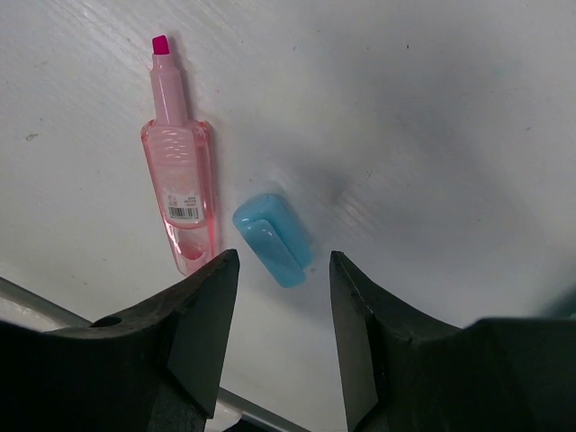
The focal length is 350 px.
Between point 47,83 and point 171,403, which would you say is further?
point 47,83

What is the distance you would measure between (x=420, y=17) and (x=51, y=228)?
0.20 meters

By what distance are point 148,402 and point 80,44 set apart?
13.0cm

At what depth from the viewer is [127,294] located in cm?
21.0

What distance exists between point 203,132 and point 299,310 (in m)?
0.12

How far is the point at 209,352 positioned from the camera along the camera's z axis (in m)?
0.10

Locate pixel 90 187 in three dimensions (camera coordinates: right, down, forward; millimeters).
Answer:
(-99, -12, 168)

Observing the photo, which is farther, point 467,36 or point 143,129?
point 143,129

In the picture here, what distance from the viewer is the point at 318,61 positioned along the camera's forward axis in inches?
5.05

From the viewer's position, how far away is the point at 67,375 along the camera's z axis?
1.80 inches

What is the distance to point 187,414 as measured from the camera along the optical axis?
84 millimetres

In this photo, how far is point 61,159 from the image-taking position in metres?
0.16

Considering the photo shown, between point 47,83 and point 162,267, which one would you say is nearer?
point 47,83

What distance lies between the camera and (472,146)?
0.14m

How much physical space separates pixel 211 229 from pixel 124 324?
9.6cm

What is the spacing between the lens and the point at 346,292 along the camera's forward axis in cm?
10.0

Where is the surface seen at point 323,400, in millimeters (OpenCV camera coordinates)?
(20, 137, 258)

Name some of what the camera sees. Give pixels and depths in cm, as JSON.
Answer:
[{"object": "blue cap", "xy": [272, 238], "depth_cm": 15.9}]
